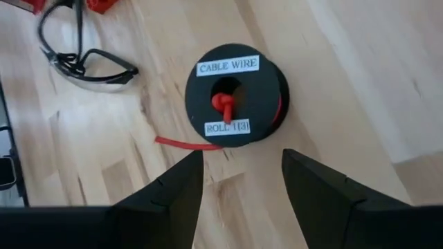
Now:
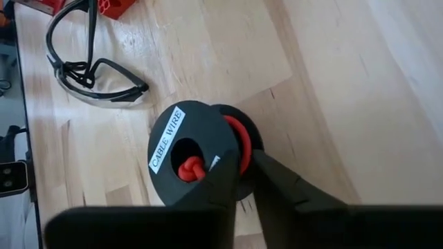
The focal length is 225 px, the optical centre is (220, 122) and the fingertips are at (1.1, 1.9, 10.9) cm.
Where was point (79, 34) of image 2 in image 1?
[65, 30]
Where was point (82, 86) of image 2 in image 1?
[74, 74]
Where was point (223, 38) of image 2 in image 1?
[201, 24]
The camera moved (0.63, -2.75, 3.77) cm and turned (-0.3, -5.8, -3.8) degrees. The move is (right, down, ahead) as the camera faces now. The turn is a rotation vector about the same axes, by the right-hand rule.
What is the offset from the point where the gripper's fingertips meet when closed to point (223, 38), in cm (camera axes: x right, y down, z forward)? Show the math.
Same point in image 1: (201, 24)
Lens distortion: small
Corrected for the turn = (201, 24) rotated by (0.3, 5.8, 3.8) degrees = (230, 22)
Shift in y = 22 - 38 = -16 px
Pixels from centre = 22 - 122 = -100 px
Depth = (focal length * move down - pixels from centre * move ahead) / shift = (225 * (-2.75) - (-100) * 3.77) / (-16) = (-618.75 - (-377)) / (-16) = -241.75 / (-16) = 15.1 cm
Right of the camera = (x - centre x) * depth / focal length = (223 - 220) * 15.1 / 225 = 0.2 cm
Down from the camera = (y - centre y) * depth / focal length = (38 - 122) * 15.1 / 225 = -5.6 cm
Offset = (right, down, depth) - fingertips = (0.2, -5.6, 15.1) - (1.1, 1.9, 10.9) = (-0.9, -7.5, 4.2) cm
Would closing now pinch that exact spot? no
